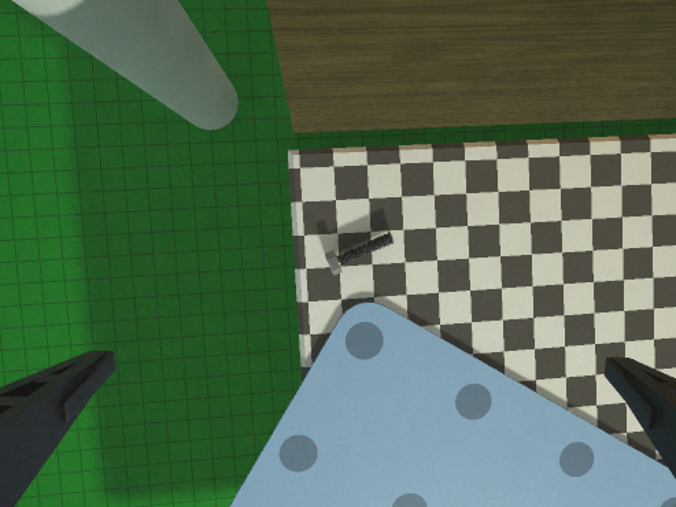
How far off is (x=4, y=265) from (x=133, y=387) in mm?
277

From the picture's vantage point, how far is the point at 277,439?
9.17 inches

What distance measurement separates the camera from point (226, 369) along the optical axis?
1021mm

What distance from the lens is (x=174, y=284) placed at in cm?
100.5

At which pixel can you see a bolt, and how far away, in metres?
[358,251], 0.225 metres

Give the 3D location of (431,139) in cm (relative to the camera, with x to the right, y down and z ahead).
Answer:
(15.6, -19.1, 100.5)

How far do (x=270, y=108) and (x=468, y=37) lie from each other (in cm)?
59.2

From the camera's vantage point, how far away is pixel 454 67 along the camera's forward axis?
0.54 m

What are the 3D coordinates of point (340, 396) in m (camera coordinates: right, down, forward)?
(0.001, 0.055, 0.233)

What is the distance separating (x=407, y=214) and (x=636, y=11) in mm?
273

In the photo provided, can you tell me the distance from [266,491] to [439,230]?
0.390 feet

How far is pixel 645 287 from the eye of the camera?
0.24 m

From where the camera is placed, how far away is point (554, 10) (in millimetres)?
378

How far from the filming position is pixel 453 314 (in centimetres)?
23.5

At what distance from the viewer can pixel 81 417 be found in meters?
1.02
